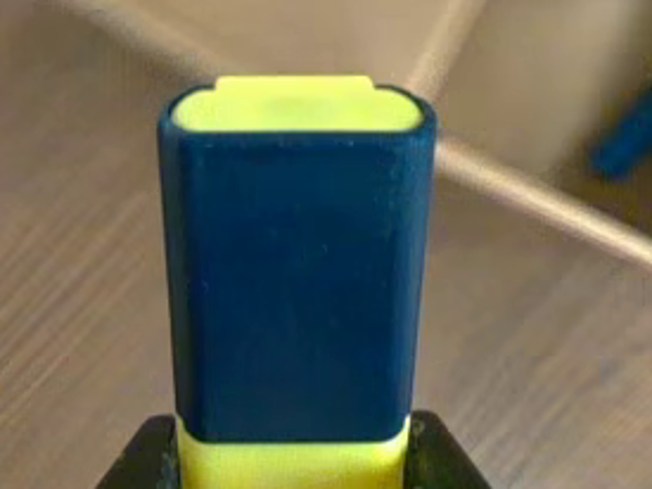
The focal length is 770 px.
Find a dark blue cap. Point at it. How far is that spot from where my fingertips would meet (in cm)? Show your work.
Where the fingertips would meet: pixel (289, 450), depth ~ 9.5 cm
Dark blue cap: pixel (292, 202), depth ~ 6.6 cm
Ahead = object depth - fingertip depth = 6.6 - 9.5 = -2.9 cm
Right of the fingertips ~ 0.1 cm
Down from the fingertips ~ -3.2 cm
Total distance = sqrt(ahead**2 + right**2 + down**2) = sqrt((-2.9)**2 + 0.1**2 + (-3.2)**2) = 4.3 cm
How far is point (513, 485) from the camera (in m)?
0.309
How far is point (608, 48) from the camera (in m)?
0.287
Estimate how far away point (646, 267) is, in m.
0.294
